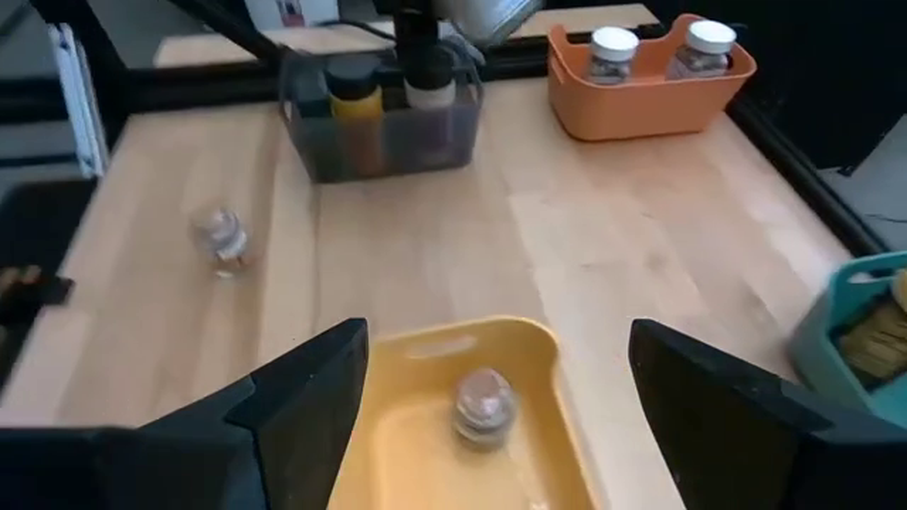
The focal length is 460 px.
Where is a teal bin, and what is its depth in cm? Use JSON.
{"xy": [860, 282], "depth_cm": 32.6}
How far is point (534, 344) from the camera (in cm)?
29.5
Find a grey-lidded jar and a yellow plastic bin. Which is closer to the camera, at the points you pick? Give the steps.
Grey-lidded jar: at (700, 61), depth ≈ 47.2 cm
Yellow plastic bin: at (411, 469), depth ≈ 30.7 cm
Depths: 30.7 < 47.2
Closer to the camera: yellow plastic bin
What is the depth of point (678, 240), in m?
0.44
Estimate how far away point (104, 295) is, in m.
0.39
